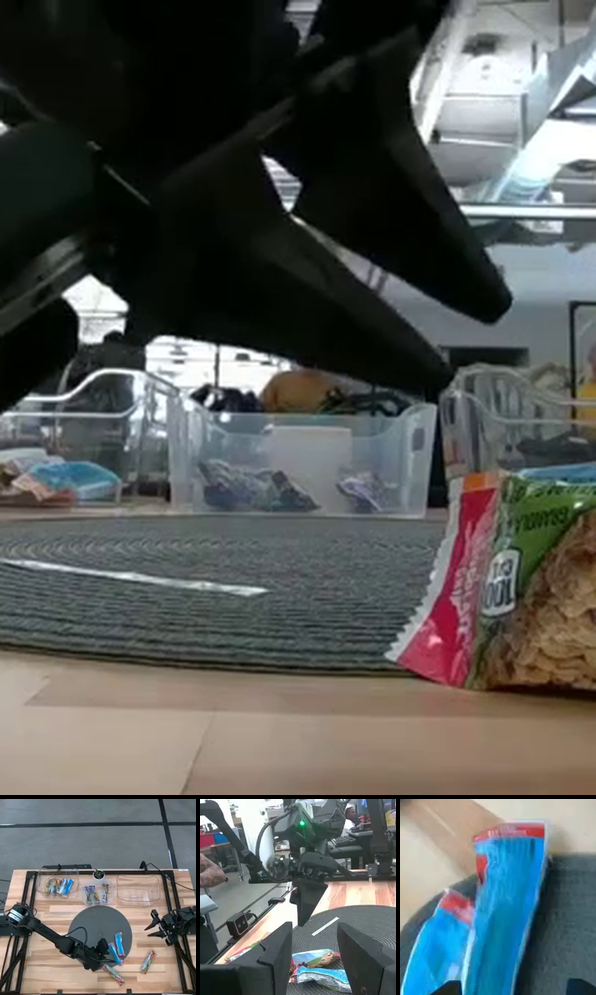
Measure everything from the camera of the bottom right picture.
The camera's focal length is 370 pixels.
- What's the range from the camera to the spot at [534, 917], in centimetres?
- approximately 18.3 centimetres
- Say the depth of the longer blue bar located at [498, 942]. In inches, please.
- approximately 6.5 inches
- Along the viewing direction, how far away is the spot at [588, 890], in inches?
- approximately 6.6 inches
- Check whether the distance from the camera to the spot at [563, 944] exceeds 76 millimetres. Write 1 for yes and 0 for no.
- 1
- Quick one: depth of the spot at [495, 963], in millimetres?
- approximately 164 millimetres
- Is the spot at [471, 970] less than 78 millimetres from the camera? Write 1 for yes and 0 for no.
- 0
